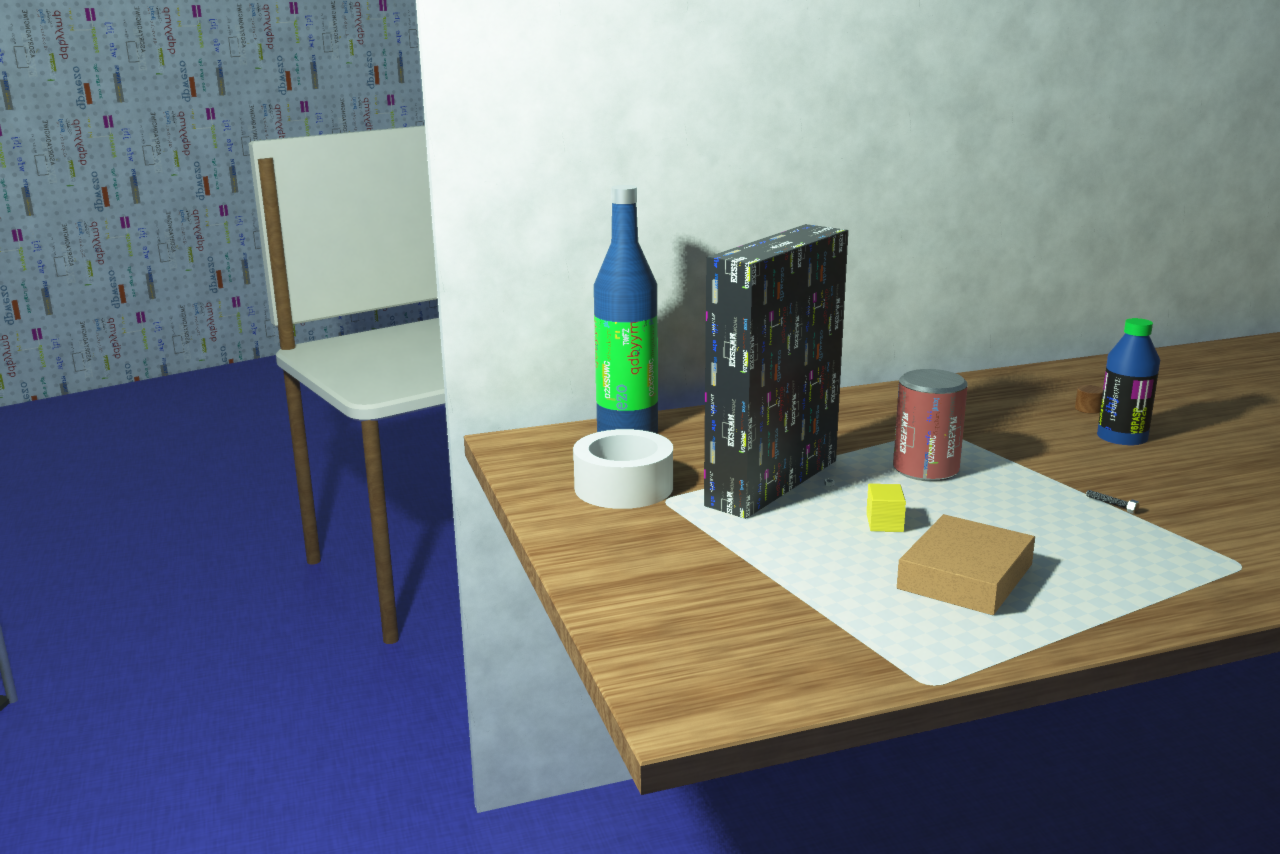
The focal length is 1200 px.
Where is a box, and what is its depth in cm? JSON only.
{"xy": [772, 365], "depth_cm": 122.6}
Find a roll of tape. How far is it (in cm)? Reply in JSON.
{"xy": [623, 476], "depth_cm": 126.6}
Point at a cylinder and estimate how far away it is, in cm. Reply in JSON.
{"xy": [1089, 399], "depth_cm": 152.5}
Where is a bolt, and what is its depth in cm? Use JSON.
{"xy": [1129, 505], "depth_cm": 125.3}
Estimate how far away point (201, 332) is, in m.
3.622
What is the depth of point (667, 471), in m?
1.295
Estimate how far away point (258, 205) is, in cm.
220.1
